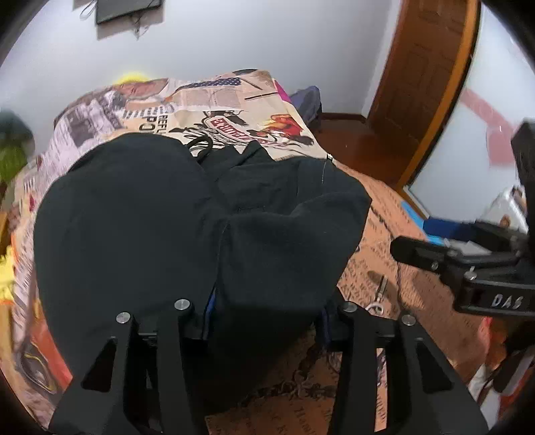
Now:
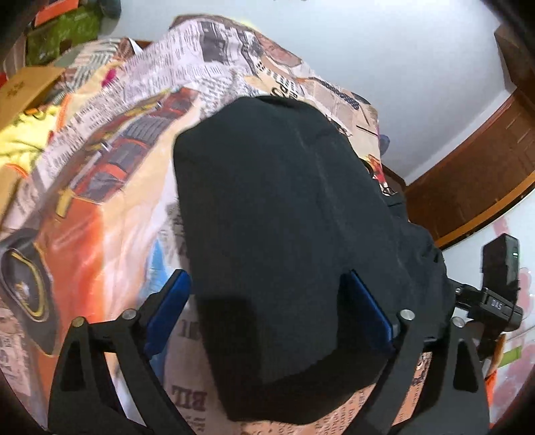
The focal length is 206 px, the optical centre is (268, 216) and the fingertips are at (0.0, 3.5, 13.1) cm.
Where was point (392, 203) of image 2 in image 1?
[238, 163]
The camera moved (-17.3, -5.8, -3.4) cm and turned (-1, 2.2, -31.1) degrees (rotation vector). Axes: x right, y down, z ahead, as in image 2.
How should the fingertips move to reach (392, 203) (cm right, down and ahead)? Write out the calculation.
In image 1: (238, 163)
Lens distortion: too large to triangulate
Estimated depth: about 26.9 cm
Right of the camera: about 18.7 cm
Down from the camera: about -1.8 cm
Offset = (right, down, depth) - fingertips = (18.7, -1.8, 26.9) - (0.0, 3.5, 13.1) = (18.7, -5.3, 13.8) cm
Between the fingers? no
